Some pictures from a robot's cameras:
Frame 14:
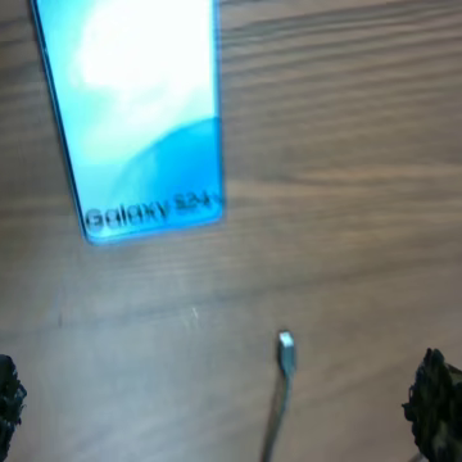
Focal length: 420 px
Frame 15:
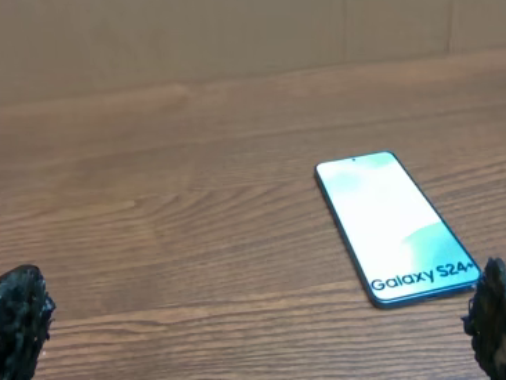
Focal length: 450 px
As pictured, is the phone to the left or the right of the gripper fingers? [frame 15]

Right

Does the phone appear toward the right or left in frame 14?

Left

